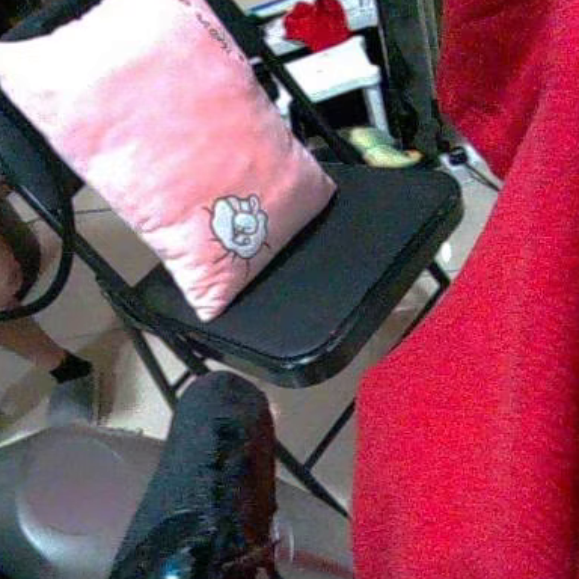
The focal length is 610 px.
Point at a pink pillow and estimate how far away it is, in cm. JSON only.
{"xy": [140, 91], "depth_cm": 69.9}
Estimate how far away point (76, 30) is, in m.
0.700
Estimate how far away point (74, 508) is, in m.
0.300
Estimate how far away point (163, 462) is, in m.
0.077
